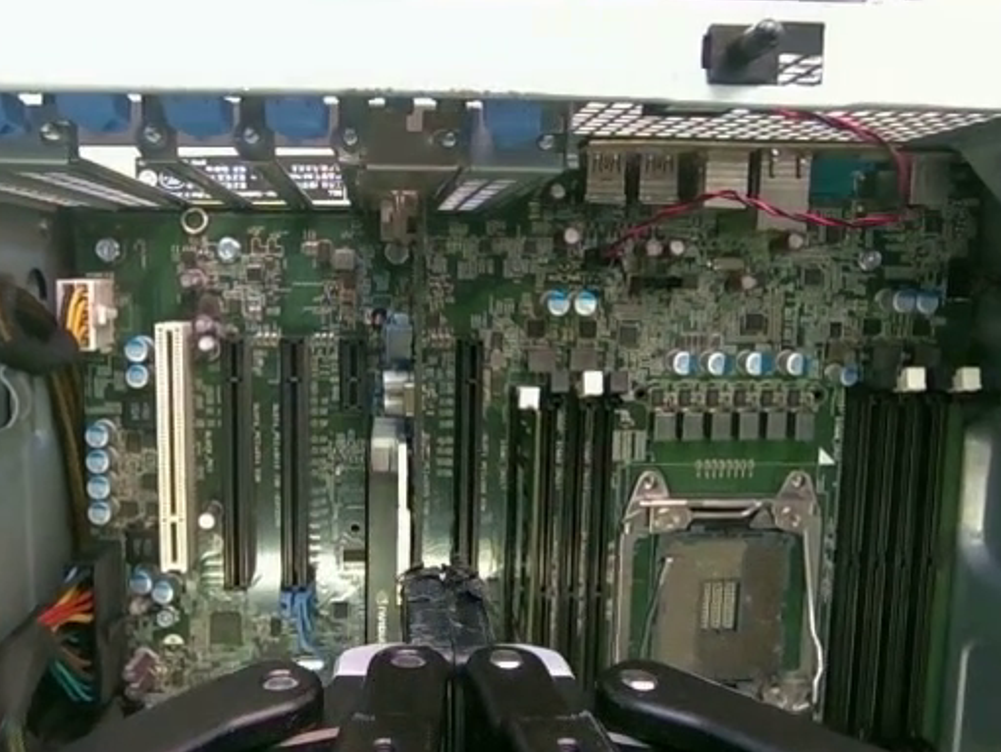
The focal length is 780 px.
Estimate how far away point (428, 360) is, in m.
0.274
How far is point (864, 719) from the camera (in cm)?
29.2
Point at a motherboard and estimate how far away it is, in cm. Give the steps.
Location: (574, 395)
Edges: (87, 463), (843, 436)
Apparent span = √((843 − 87)² + (463 − 436)²) = 756 px
Actual span ≈ 27.2 cm
Distance from the camera = focal length × actual span ÷ apparent span = 780 × 27.2 ÷ 756 = 28.1 cm
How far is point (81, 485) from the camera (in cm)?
27.2
